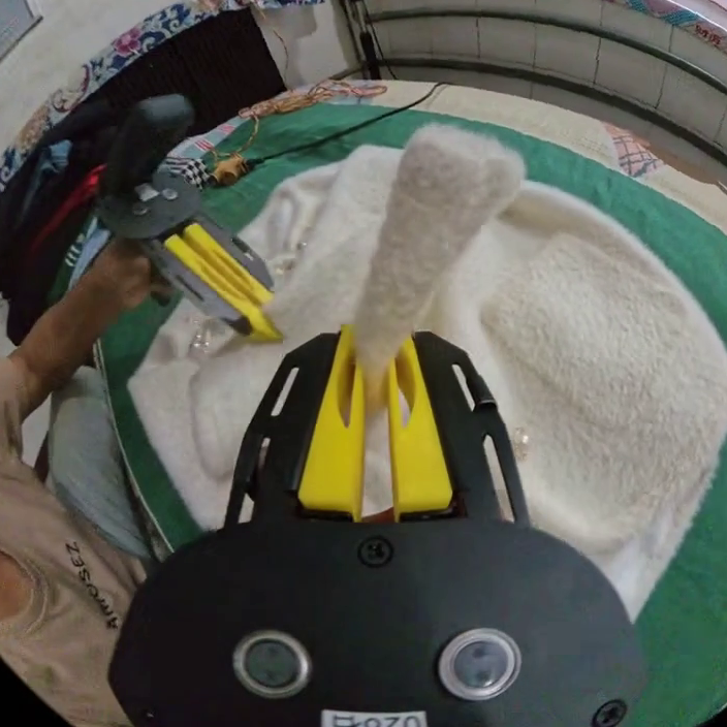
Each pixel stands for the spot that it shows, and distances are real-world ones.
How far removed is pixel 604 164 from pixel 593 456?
0.49 meters

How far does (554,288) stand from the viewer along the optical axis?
251 millimetres

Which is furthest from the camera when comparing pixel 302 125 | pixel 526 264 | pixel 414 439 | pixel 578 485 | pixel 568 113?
pixel 302 125

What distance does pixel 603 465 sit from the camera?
0.18 meters

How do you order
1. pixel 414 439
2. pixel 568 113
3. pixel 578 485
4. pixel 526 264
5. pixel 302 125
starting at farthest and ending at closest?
pixel 302 125 → pixel 568 113 → pixel 526 264 → pixel 578 485 → pixel 414 439

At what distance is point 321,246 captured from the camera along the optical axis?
13.39 inches

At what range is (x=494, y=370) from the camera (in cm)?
23.6

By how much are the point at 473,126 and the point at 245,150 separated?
0.59 m

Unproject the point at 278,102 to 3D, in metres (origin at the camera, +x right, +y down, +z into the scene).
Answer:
(-0.295, -0.825, 0.675)

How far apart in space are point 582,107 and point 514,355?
121.2 centimetres

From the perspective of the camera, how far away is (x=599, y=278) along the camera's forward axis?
0.23 metres

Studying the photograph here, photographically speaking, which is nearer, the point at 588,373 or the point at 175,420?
the point at 588,373

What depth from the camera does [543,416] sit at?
8.21 inches

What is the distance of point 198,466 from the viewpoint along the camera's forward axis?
262mm

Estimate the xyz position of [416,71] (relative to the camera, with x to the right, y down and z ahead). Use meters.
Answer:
(0.234, -1.388, 0.927)

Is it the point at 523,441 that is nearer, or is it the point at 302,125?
the point at 523,441

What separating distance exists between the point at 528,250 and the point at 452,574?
32.8 cm

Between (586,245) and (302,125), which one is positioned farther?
(302,125)

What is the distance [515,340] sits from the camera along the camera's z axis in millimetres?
242

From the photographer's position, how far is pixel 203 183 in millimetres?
590

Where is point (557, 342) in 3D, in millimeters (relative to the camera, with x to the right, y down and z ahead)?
(178, -16, 230)

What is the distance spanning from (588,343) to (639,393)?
7.0cm

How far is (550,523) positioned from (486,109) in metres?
0.73
